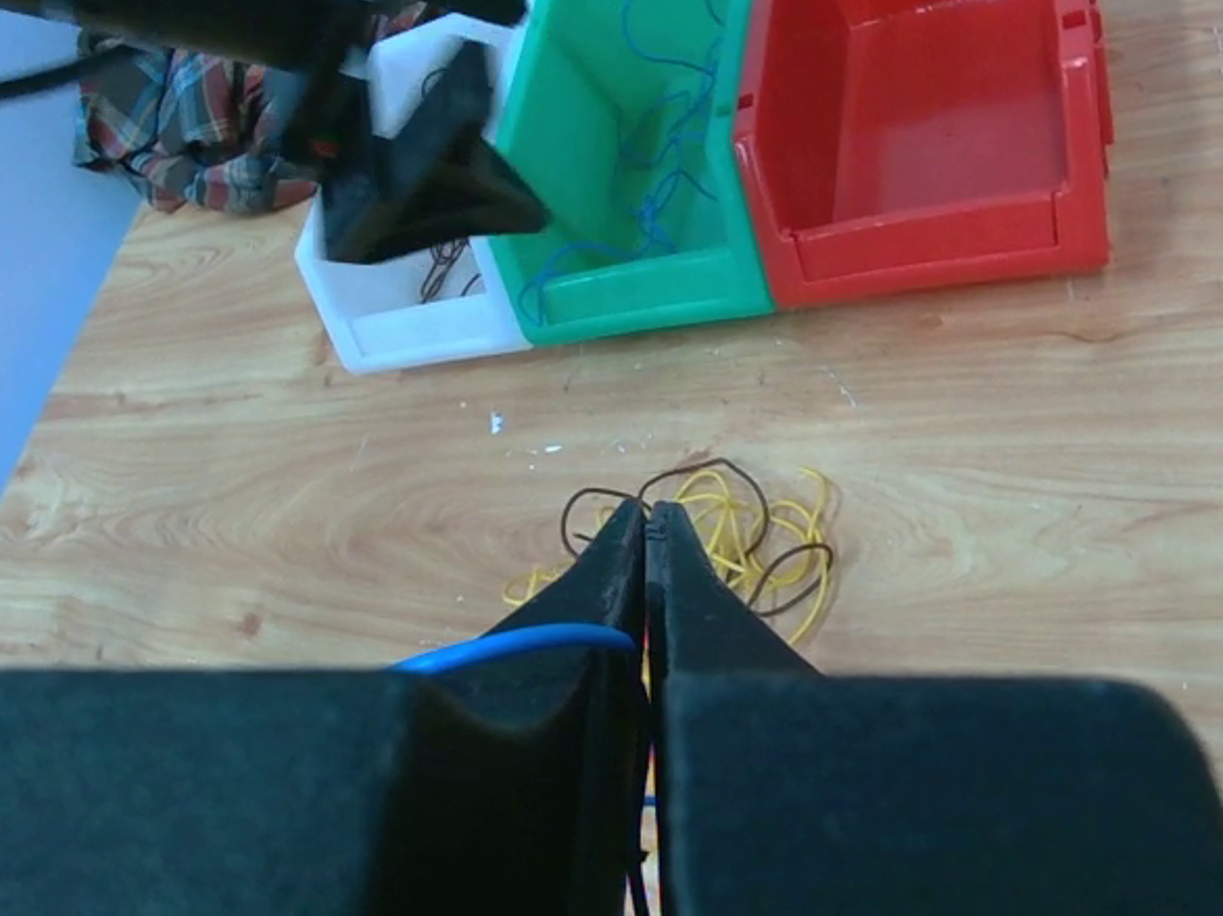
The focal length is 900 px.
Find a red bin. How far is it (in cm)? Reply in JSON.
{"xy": [921, 122], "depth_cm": 38.6}
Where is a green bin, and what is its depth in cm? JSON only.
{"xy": [614, 138], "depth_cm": 46.6}
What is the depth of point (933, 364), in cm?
33.8
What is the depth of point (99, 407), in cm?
64.6
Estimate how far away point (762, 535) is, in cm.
33.9
